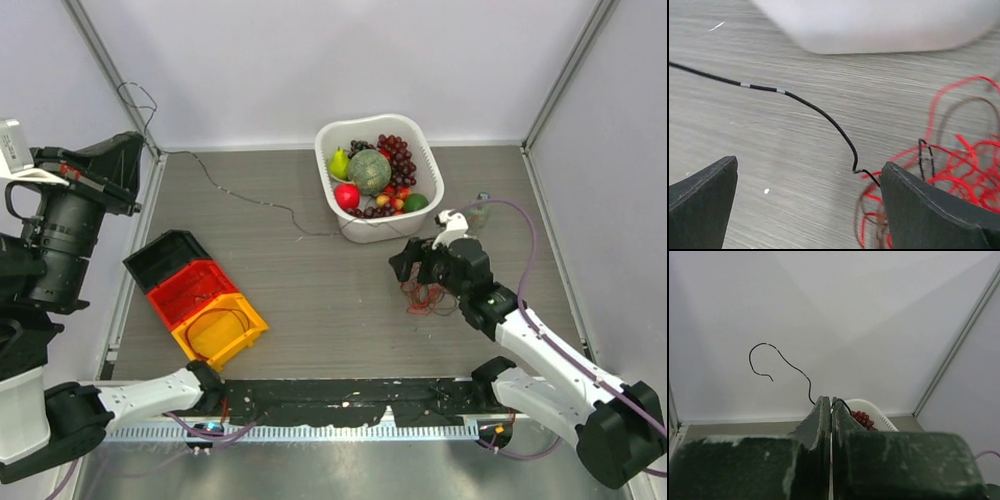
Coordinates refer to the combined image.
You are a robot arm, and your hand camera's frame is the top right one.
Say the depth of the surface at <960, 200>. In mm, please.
95

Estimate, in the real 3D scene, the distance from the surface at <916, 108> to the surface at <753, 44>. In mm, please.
213

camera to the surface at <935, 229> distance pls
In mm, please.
85

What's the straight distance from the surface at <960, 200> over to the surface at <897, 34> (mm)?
179

